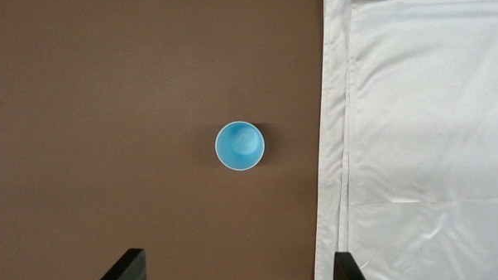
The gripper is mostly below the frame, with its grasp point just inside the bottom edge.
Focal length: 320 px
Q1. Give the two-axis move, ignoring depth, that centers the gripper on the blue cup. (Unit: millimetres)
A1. 27 millimetres to the left / 25 millimetres up

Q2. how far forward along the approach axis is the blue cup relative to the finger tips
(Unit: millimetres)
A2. 419 millimetres

